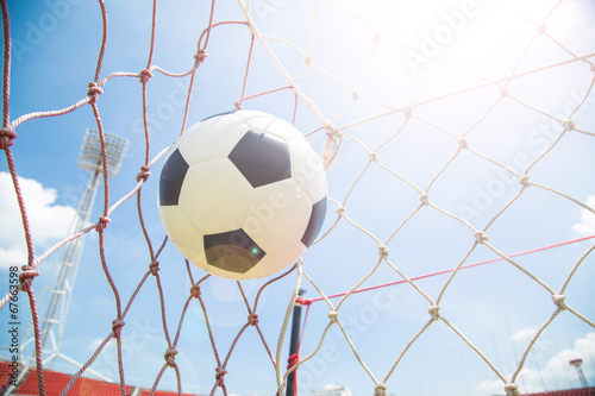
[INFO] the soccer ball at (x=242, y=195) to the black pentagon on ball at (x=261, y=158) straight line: 2.2 in.
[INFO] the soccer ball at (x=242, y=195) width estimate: 8.6 in.
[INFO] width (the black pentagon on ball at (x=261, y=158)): 3.2 in.
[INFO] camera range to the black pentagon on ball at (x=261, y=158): 19.8 in.
